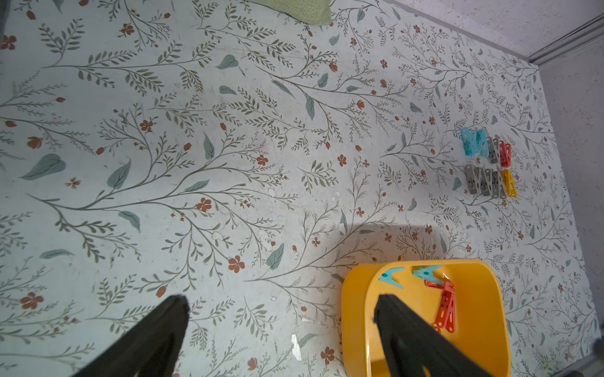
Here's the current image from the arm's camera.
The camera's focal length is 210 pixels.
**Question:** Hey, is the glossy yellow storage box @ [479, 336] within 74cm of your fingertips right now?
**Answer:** yep

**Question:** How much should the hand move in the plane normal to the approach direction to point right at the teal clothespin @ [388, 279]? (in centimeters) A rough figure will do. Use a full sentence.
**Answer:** Aligning the claw with the teal clothespin @ [388, 279] in the gripper's own frame takes 15cm right and 17cm down.

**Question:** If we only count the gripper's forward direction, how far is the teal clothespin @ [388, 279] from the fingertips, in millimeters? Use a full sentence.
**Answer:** Projected onto the approach axis, the distance from the fingertips to the teal clothespin @ [388, 279] comes to 161mm.

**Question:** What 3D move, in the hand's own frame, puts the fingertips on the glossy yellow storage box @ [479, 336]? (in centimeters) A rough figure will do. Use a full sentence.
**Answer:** The TCP reaches the glossy yellow storage box @ [479, 336] after a tool-frame translation of 30cm right, 26cm down and 13cm forward.

